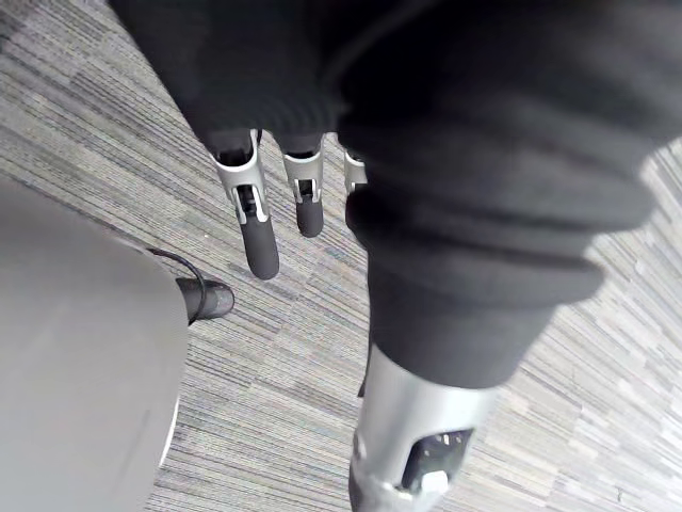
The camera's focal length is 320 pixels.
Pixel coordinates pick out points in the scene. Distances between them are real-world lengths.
Let me check the distance from the point at (x=489, y=460) to the point at (x=217, y=349).
I'd say 74.0 cm.
Is the camera more than 100 cm away from the point at (x=346, y=474)? Reply YES or NO.
NO
whats closer to the camera the point at (x=217, y=349) or the point at (x=489, y=460)
The point at (x=217, y=349).
Is the point at (x=172, y=193) less than 31 cm out from the lens? Reply YES or NO.
NO
